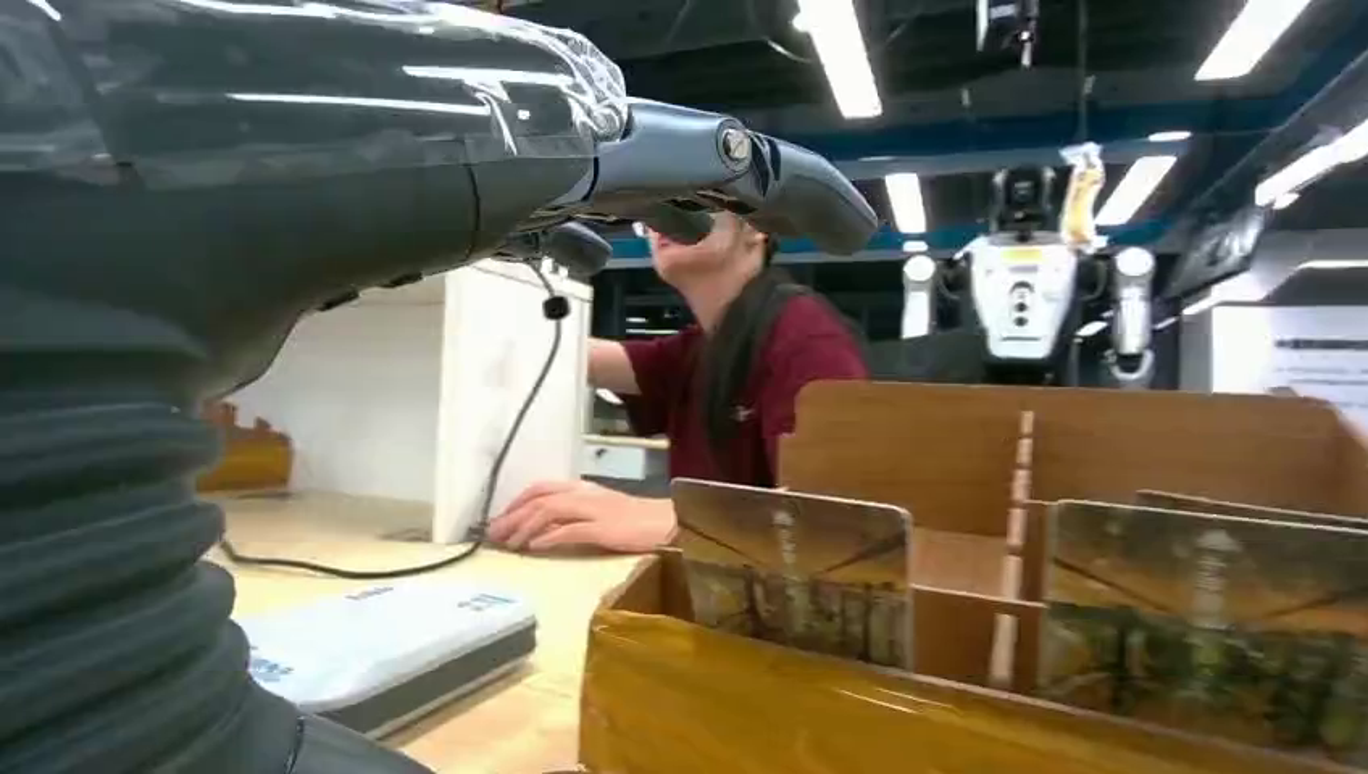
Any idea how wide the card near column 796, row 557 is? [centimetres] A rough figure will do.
I'd estimate 5 centimetres.

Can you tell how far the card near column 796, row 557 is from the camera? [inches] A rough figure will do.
The card near column 796, row 557 sits about 6 inches away.

